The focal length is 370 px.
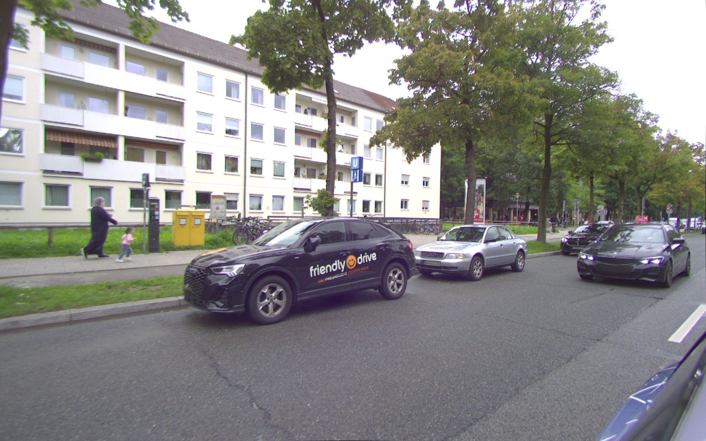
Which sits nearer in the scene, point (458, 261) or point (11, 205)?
point (458, 261)

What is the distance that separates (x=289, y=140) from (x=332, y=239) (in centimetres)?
2764

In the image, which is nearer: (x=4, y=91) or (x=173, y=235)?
(x=4, y=91)

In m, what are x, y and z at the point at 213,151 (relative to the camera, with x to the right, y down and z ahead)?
(-10.51, -4.87, 28.54)

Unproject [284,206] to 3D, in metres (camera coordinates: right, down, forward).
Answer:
(-5.82, -0.86, 33.05)

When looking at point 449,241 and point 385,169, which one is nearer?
point 449,241

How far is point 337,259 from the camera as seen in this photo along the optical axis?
608 centimetres

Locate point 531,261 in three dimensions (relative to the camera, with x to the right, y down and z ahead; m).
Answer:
(6.75, 1.60, 13.42)

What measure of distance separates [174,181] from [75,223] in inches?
652

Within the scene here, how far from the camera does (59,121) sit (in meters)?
22.2

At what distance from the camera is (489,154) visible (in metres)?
51.4

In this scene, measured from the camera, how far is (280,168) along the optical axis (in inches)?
1283

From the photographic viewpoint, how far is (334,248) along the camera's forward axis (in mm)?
6008

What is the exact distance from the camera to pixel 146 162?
25314 millimetres

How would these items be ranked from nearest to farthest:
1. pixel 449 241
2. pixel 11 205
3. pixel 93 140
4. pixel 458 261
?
pixel 458 261
pixel 449 241
pixel 11 205
pixel 93 140

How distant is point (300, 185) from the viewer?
3380 cm

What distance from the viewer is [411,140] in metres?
14.3

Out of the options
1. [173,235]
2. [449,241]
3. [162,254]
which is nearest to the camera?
[449,241]

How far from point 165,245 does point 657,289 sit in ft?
44.4

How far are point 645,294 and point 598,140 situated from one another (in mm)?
11871

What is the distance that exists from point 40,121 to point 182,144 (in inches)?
318

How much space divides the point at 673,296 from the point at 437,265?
461cm

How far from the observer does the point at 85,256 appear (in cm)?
1008
